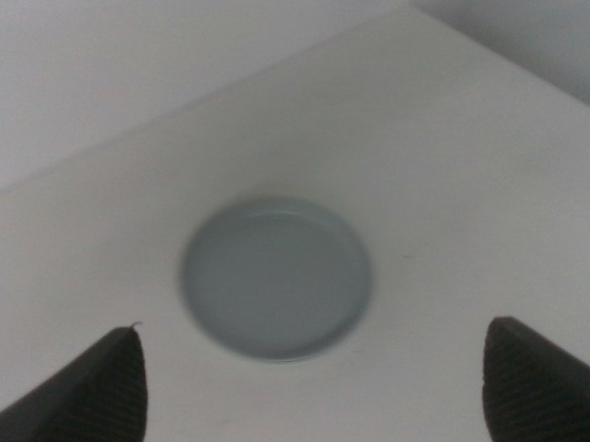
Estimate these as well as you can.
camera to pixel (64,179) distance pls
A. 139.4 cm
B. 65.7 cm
B

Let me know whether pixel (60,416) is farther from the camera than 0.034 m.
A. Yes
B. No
A

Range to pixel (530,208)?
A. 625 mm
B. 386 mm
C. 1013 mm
A

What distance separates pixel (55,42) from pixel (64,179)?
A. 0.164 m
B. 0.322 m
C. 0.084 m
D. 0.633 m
A

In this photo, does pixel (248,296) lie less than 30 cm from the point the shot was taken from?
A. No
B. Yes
A

